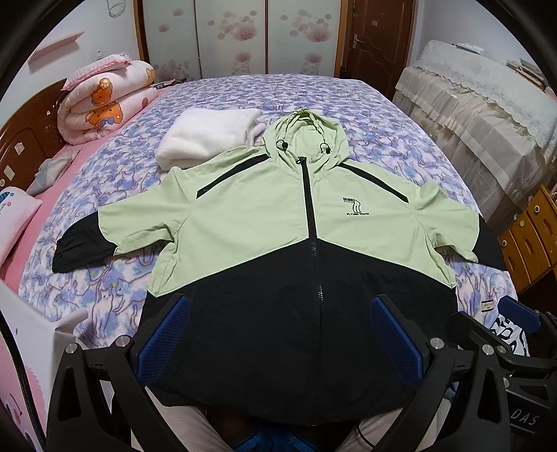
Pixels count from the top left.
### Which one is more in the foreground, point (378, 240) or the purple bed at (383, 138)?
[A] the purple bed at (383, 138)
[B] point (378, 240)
B

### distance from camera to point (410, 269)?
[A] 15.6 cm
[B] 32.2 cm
B

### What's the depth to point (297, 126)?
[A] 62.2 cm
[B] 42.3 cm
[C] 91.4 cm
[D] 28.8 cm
A

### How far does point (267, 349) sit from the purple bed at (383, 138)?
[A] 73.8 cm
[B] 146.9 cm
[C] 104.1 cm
A

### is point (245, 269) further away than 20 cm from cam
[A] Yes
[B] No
A

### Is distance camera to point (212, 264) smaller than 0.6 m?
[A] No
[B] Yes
B

